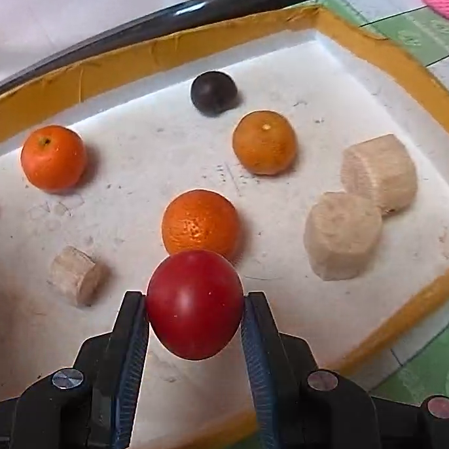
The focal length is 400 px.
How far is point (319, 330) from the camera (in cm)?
16.0
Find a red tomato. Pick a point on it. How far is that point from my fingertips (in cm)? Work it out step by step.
Where the fingertips would meet: pixel (193, 310), depth: about 12.9 cm
Red tomato: pixel (194, 295), depth: about 10.5 cm
Forward = object depth - fingertip depth = 10.5 - 12.9 = -2.4 cm
Right of the fingertips: about 0.0 cm
Down from the fingertips: about -1.1 cm
Straight-line distance = sqrt(forward^2 + right^2 + down^2) = sqrt((-2.4)^2 + 0.0^2 + (-1.1)^2) = 2.6 cm
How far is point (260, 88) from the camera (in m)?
0.234
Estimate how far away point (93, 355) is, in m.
0.086
